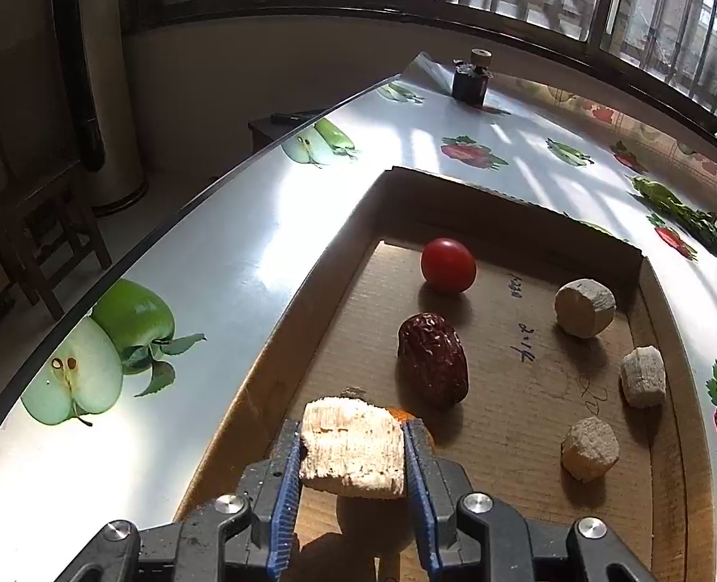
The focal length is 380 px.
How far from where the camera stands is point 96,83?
1.166m

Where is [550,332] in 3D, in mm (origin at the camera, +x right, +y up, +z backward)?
(113, -22, -205)

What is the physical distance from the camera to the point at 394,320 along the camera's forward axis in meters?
0.203

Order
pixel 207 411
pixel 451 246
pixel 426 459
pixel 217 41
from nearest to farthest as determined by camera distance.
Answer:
pixel 426 459, pixel 207 411, pixel 451 246, pixel 217 41

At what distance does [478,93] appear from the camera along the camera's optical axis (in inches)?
21.90

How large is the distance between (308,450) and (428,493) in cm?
3.9

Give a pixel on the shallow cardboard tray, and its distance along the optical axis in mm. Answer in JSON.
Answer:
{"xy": [510, 208], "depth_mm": 246}

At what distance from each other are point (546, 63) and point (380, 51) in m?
0.555

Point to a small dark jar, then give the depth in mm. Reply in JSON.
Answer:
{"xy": [469, 77], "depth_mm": 537}

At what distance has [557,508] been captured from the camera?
130 mm

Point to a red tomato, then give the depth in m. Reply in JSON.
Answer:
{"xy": [447, 264], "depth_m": 0.204}

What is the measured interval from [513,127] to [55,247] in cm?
172.4

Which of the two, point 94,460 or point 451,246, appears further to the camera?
point 451,246

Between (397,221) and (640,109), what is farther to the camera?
(640,109)

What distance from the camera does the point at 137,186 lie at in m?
1.618

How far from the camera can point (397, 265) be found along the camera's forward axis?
23.6cm

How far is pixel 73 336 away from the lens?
15.0 centimetres

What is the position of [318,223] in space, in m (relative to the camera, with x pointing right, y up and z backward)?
(-0.028, 0.047, -0.262)

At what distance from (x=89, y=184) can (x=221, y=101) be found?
2.397ft

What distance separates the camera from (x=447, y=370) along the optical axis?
0.510 ft
